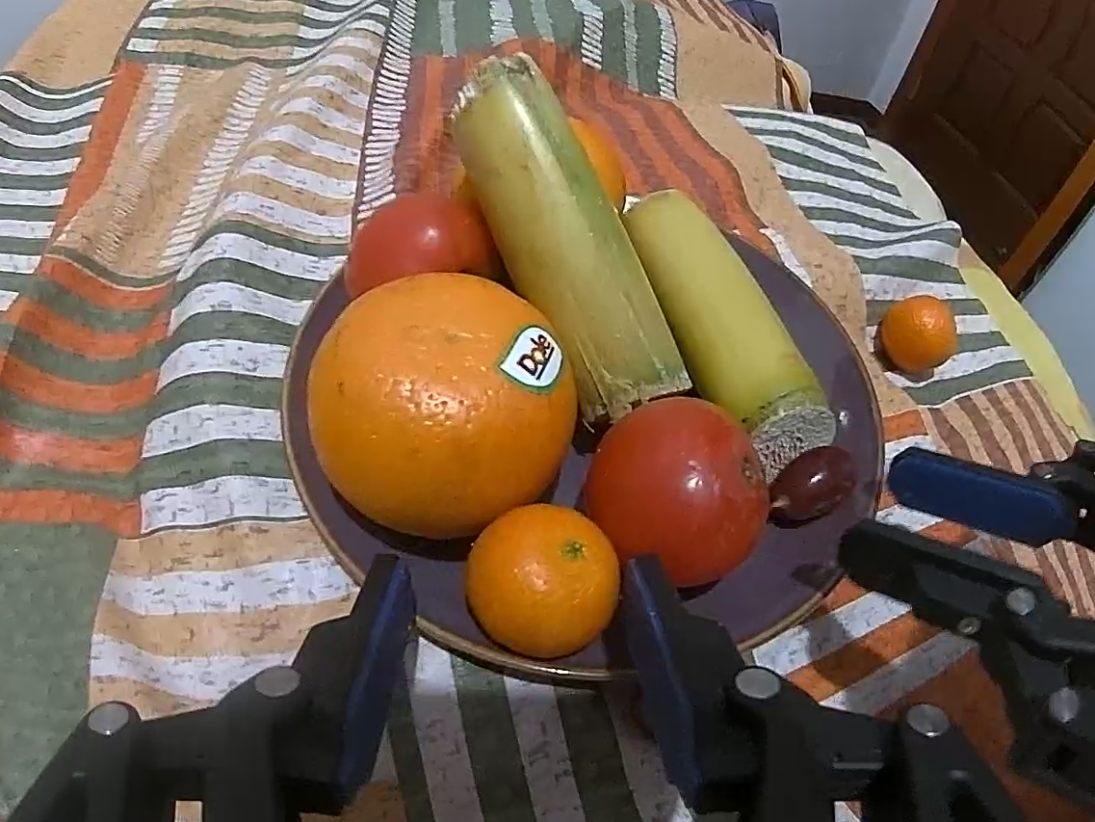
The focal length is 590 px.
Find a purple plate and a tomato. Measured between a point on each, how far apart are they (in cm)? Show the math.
Purple plate: at (789, 570), depth ~ 14.6 cm
Tomato: at (676, 482), depth ~ 12.6 cm
Difference across the image ~ 4.7 cm
Depth difference = 14.6 - 12.6 = 2.0 cm
Distance = sqrt(difference across the image**2 + depth difference**2) = sqrt(4.7**2 + 2.0**2) = 5.1 cm
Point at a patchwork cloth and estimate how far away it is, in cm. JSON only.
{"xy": [24, 499], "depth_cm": 14.1}
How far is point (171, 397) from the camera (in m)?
0.165
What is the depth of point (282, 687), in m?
0.074
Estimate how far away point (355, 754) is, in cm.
7.2
